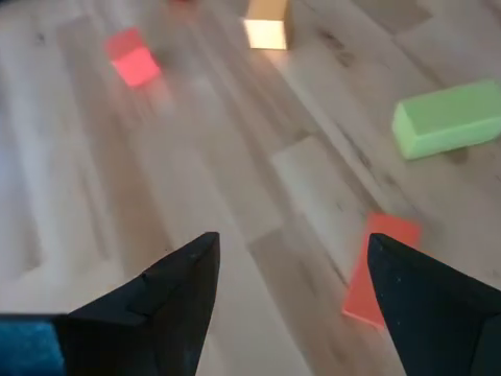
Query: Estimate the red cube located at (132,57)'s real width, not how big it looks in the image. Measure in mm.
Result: 32 mm
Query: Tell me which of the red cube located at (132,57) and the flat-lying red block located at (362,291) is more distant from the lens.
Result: the red cube
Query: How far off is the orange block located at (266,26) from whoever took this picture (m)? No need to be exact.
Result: 0.27 m
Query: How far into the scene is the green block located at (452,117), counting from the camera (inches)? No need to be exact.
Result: 8 in
